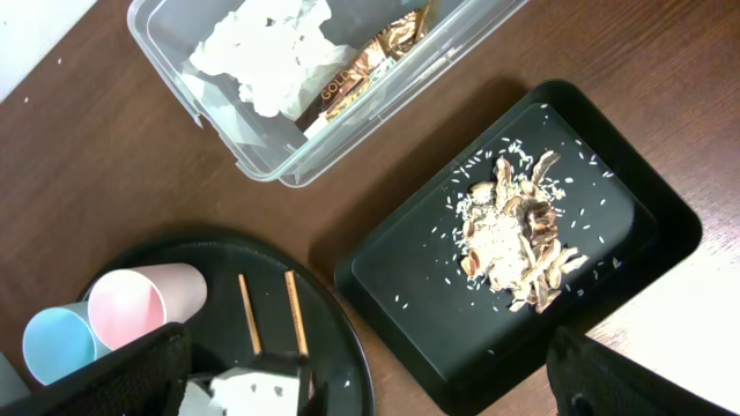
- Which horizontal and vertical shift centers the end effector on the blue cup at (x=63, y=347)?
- To center the blue cup at (x=63, y=347) on the tool axis, the gripper moves 27.9 cm left and 18.7 cm down.
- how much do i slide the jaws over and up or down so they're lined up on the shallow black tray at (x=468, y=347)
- In the plane at right angles to the fingers, the tool must move to align with the shallow black tray at (x=468, y=347) by 9.9 cm right and 20.8 cm down.
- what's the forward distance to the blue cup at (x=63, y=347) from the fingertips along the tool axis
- The approach depth from the fingertips to the blue cup at (x=63, y=347) is about 18.1 cm.
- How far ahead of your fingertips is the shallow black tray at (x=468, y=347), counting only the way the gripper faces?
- The approach-axis offset between the TCP and the shallow black tray at (x=468, y=347) is 20.7 cm.
